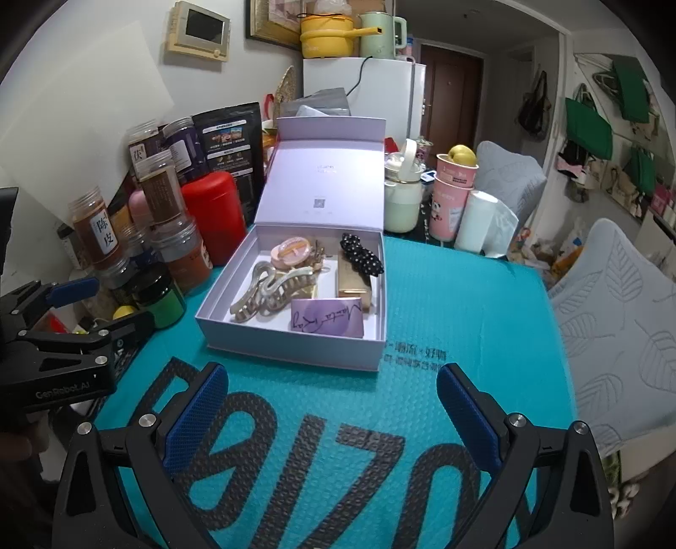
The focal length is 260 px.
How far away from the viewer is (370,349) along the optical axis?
0.265m

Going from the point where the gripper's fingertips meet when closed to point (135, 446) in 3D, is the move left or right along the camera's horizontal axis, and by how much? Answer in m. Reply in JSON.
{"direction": "left", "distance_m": 0.060}

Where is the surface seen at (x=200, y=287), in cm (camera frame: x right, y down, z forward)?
(-21.3, -0.1, 38.3)

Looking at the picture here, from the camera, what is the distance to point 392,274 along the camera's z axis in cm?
41.9

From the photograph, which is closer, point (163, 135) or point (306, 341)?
point (306, 341)

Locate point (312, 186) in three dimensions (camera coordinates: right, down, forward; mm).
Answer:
(-37, -183, 443)

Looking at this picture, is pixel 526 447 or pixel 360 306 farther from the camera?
pixel 360 306

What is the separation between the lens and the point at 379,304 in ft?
1.105

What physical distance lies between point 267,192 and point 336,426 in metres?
0.399

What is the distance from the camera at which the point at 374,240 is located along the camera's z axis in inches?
16.66

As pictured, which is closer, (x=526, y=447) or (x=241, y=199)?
(x=526, y=447)

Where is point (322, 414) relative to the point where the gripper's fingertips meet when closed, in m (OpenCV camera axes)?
(-0.012, 0.097, 0.123)

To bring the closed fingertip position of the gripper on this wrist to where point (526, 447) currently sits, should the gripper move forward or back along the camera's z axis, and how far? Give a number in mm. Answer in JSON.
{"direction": "back", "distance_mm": 79}

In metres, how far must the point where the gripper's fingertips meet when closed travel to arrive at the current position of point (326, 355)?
0.156

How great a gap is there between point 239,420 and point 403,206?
450 mm

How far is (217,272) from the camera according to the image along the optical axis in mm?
426

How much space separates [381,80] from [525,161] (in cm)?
63.2

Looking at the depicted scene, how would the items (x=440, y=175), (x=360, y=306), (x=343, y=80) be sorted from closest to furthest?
(x=360, y=306) → (x=440, y=175) → (x=343, y=80)

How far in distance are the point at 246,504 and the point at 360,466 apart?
11.8 centimetres

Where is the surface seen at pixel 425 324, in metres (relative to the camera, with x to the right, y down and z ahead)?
(0.129, 0.050, 0.344)

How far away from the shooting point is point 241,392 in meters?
0.268

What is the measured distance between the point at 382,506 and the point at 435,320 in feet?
0.831

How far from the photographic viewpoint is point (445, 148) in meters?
3.099

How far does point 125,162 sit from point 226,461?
1.513 feet

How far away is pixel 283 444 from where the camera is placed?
0.227 metres

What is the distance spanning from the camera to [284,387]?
275 mm

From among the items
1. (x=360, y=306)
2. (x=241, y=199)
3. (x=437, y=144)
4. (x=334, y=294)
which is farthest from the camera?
(x=437, y=144)
